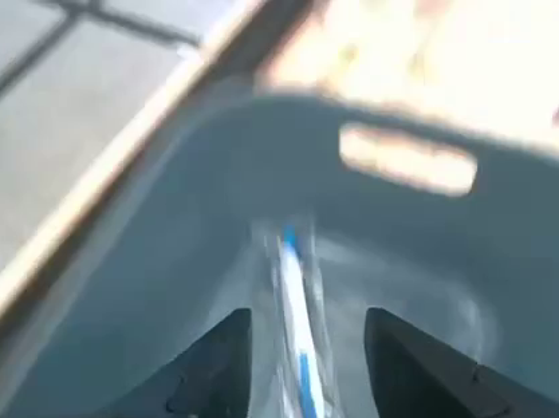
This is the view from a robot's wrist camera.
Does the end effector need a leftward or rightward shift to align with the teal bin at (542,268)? Right.
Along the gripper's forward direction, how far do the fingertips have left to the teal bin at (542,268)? 0.039 m.
